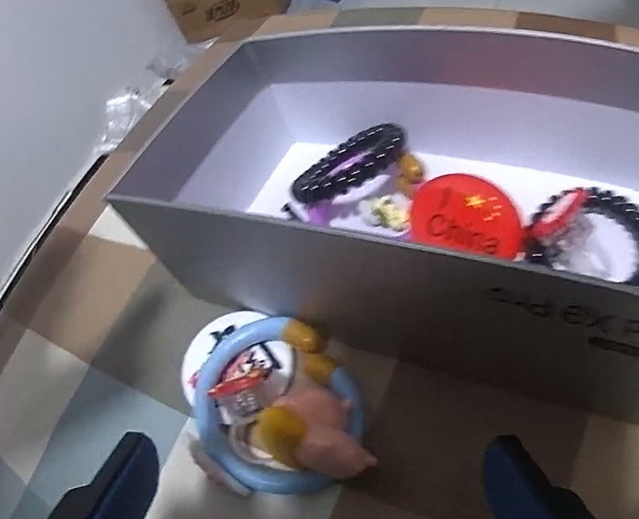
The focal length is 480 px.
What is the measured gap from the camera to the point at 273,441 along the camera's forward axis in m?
0.12

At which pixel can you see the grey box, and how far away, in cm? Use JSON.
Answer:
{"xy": [467, 306], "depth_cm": 10.5}

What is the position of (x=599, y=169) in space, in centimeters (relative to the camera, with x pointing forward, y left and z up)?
(15.9, -10.7, 3.7)

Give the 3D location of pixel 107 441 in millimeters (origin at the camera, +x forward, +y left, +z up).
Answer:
(165, 84, -69)

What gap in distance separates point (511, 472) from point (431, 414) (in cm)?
5.3

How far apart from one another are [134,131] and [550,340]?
0.950 ft

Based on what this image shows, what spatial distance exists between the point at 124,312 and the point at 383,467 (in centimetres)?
13.5

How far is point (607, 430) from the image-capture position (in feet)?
0.37

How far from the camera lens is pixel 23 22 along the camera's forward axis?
775mm

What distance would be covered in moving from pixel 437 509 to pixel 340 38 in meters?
0.17

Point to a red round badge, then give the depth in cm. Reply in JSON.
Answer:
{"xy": [467, 225], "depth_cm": 15.9}

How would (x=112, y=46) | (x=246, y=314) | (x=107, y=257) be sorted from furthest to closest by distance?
(x=112, y=46)
(x=107, y=257)
(x=246, y=314)

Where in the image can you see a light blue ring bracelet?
(288, 415)

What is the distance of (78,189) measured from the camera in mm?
995

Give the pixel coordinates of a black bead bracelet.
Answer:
(350, 163)

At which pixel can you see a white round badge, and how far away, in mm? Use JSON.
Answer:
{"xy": [198, 351], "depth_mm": 169}

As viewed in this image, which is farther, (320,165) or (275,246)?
(320,165)

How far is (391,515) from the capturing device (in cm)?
12.1

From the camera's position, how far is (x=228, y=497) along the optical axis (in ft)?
0.45

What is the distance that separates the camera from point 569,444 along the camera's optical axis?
116mm

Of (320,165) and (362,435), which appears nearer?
(362,435)

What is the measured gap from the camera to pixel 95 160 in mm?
1014
